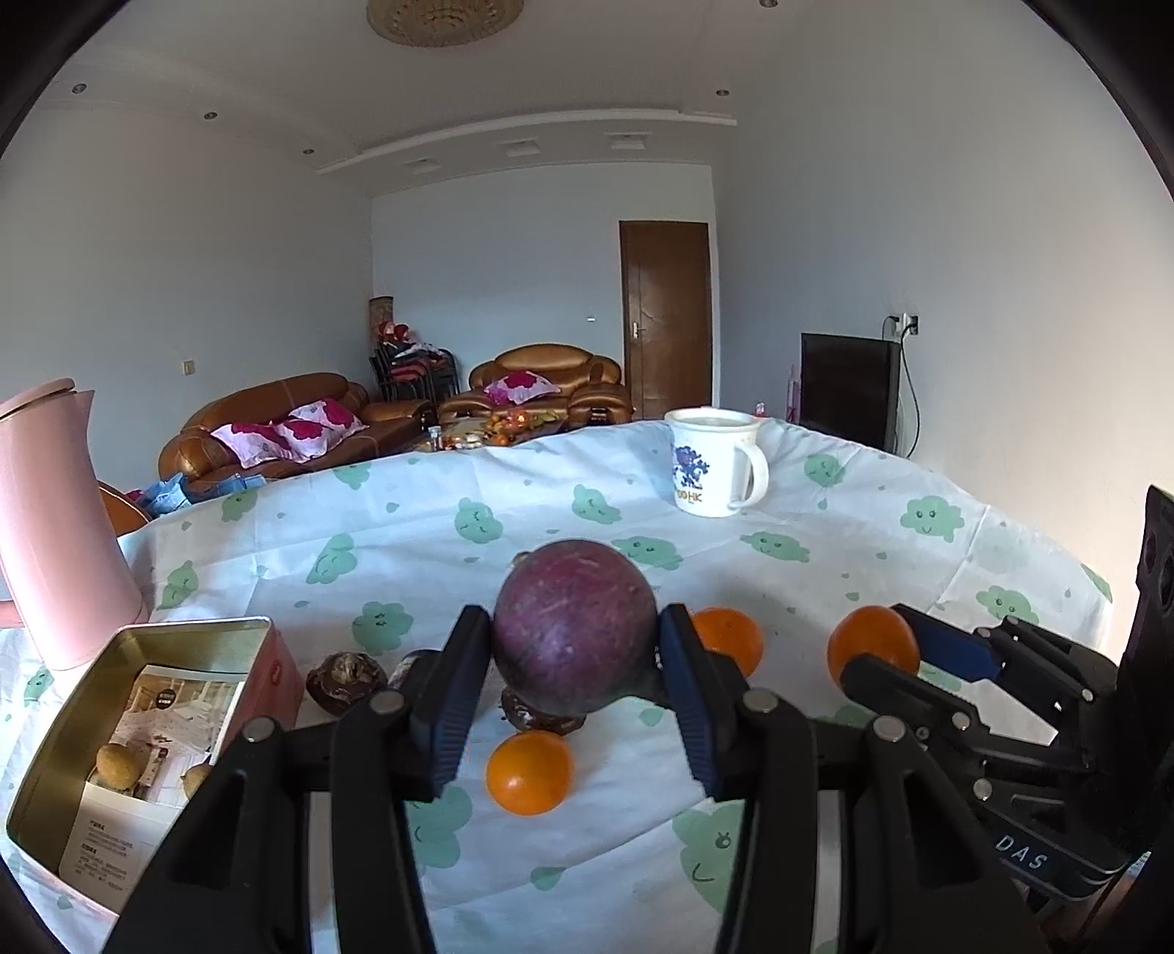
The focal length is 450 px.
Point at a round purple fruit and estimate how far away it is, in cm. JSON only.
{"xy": [575, 624], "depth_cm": 10.2}
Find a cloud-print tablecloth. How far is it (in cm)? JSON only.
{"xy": [440, 528], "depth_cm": 42.4}
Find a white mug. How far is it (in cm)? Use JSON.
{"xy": [716, 458], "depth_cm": 41.2}
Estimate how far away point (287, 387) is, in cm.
266.6
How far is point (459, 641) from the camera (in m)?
0.10
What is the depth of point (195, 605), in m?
0.28
